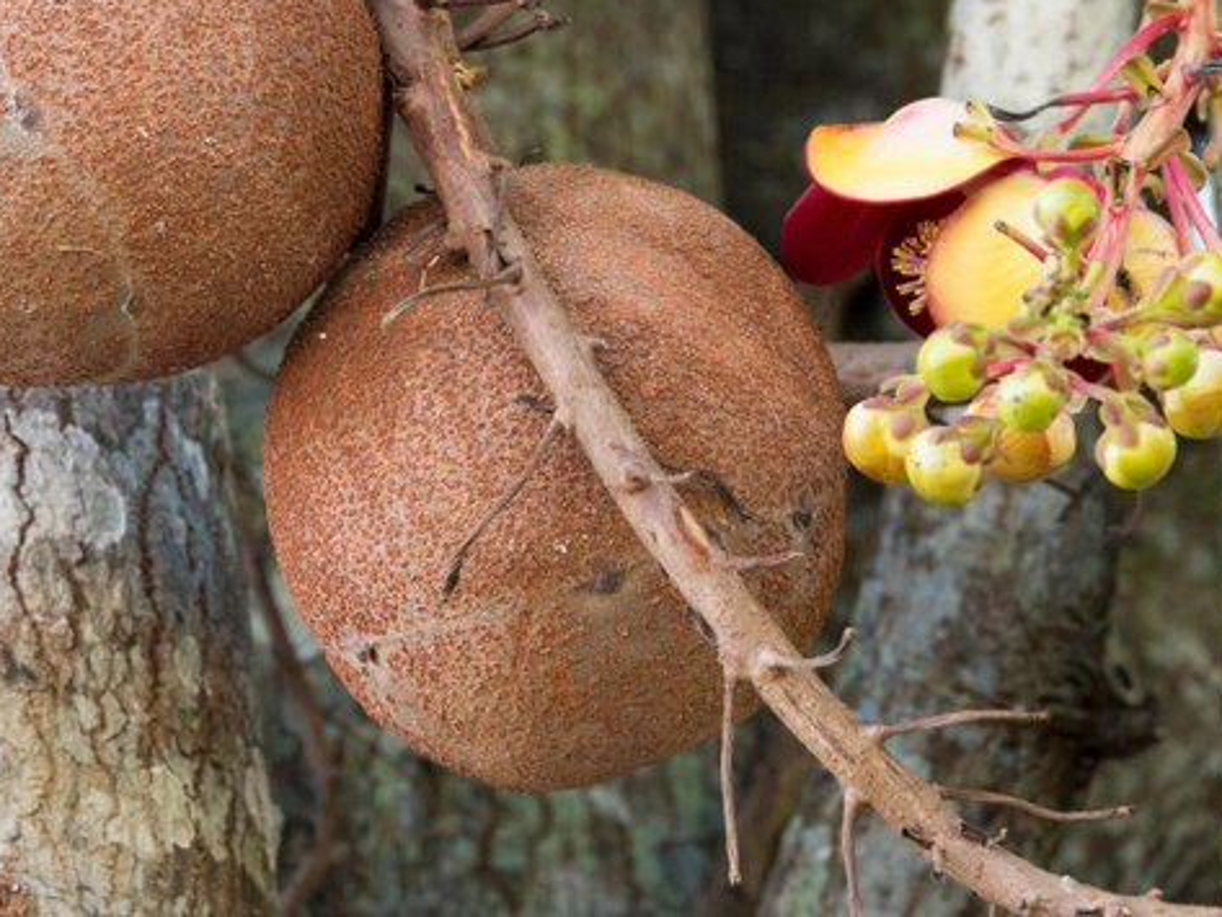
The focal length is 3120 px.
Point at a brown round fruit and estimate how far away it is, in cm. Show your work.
Pixel: (564, 543)
Endpoints: (378, 719), (735, 228)
Size in pixels = sqrt((735 - 378)^2 + (719 - 228)^2) = 607 px
Actual size ≈ 17.7 cm
Depth = focal length * actual size / size in pixels = 3120 * 17.7 / 607 = 91.0 cm
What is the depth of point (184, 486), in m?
1.093
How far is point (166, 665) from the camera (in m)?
1.054
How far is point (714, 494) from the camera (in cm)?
89.9
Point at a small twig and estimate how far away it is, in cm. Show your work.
Pixel: (729, 778)
Endpoints: (724, 670), (732, 884)
Size in pixels = sqrt((732 - 724)^2 + (884 - 670)^2) = 214 px
Actual size ≈ 5.6 cm
Depth = focal length * actual size / size in pixels = 3120 * 5.6 / 214 = 81.6 cm
